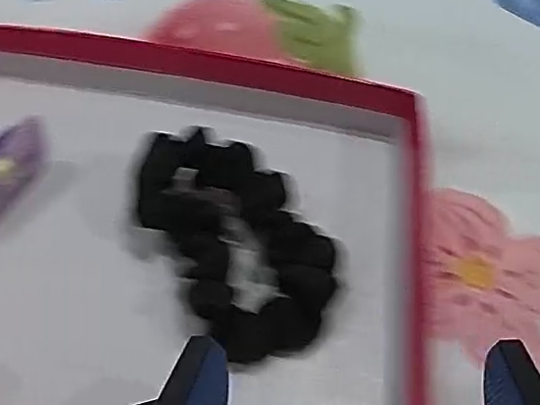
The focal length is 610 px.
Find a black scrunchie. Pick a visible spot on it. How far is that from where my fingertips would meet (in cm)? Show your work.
Where the fingertips would meet: pixel (354, 357), depth ≈ 13.1 cm
Black scrunchie: pixel (222, 184), depth ≈ 20.8 cm
Forward = object depth - fingertip depth = 20.8 - 13.1 = 7.7 cm
Right of the fingertips ≈ -4.6 cm
Down from the fingertips ≈ -4.0 cm
Straight-line distance = sqrt(forward^2 + right^2 + down^2) = sqrt(7.7^2 + (-4.6)^2 + (-4.0)^2) = 9.8 cm
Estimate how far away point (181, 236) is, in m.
0.199
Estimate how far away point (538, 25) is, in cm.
32.4
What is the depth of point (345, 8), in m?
0.277
